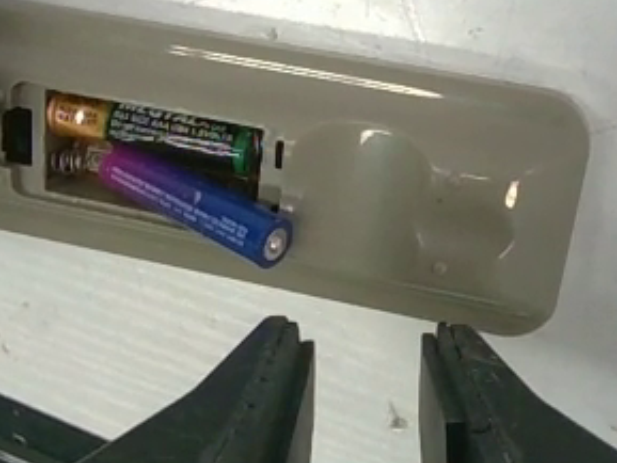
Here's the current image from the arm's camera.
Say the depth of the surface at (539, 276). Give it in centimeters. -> 17.0
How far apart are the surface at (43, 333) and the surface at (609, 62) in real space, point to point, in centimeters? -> 14.7
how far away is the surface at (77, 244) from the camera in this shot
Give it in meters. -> 0.204
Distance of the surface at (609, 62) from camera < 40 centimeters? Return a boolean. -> true
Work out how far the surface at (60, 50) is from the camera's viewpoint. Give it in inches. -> 7.2
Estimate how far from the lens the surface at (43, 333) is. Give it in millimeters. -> 232
